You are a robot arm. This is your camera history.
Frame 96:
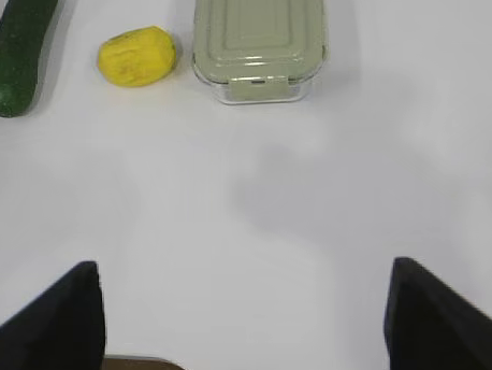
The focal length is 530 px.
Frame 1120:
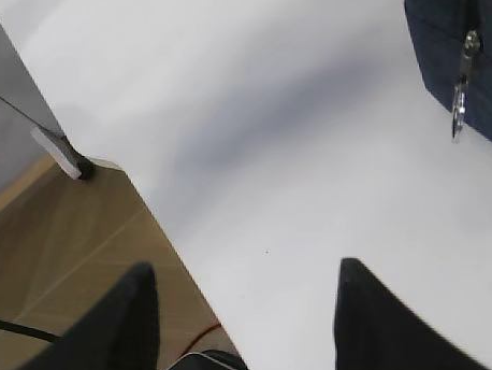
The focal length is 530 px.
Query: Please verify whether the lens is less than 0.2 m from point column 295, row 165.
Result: No
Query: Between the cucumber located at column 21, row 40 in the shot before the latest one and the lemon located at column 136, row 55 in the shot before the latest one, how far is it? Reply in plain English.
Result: It's about 0.113 m.
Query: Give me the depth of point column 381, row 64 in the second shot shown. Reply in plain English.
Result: Its depth is about 0.348 m.
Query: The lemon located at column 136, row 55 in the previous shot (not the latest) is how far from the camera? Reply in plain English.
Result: The depth is 0.449 m.
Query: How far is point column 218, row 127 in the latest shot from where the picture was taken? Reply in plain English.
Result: 0.382 m or so.
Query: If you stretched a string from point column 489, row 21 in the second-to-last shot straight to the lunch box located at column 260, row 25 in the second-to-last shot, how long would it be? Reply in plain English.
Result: They're about 0.210 m apart.
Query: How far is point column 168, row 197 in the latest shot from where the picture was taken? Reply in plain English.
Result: Depth: 0.374 m.
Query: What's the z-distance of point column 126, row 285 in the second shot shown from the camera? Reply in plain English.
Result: About 0.102 m from the camera.
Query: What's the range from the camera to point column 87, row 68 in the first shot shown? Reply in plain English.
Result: Depth: 0.499 m.
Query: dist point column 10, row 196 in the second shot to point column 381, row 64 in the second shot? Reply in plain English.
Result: roughly 1.403 m
